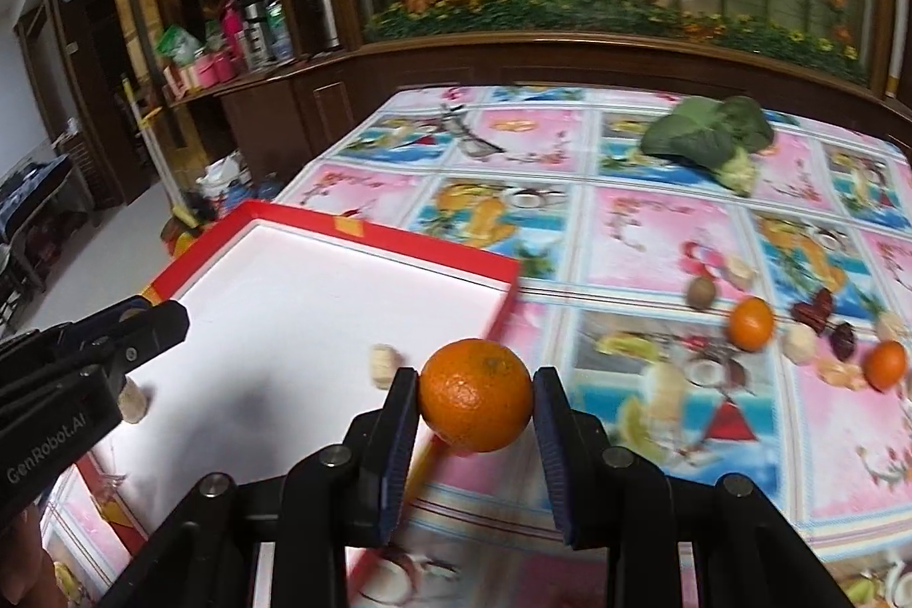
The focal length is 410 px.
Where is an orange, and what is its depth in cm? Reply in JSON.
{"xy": [476, 394], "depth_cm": 10.8}
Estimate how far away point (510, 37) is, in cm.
100.4
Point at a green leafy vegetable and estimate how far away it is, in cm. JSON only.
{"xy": [711, 134], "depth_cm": 30.7}
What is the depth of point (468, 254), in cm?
24.8
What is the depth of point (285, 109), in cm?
121.3
